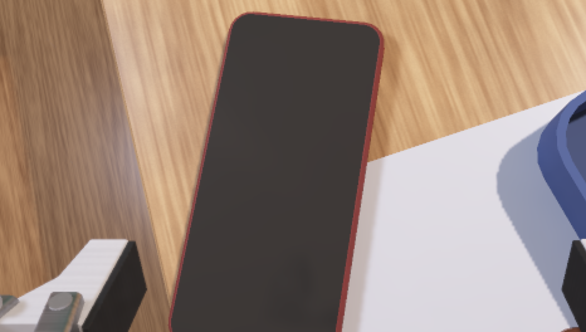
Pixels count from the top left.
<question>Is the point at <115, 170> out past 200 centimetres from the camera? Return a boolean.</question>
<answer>false</answer>
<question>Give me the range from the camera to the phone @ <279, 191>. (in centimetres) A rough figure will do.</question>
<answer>25 centimetres</answer>
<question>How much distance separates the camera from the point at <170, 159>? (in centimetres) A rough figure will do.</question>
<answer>28 centimetres</answer>
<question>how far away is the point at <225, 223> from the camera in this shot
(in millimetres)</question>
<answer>255 millimetres</answer>
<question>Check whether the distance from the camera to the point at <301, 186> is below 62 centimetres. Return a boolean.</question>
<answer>true</answer>
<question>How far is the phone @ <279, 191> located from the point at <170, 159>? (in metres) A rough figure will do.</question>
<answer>0.06 metres</answer>
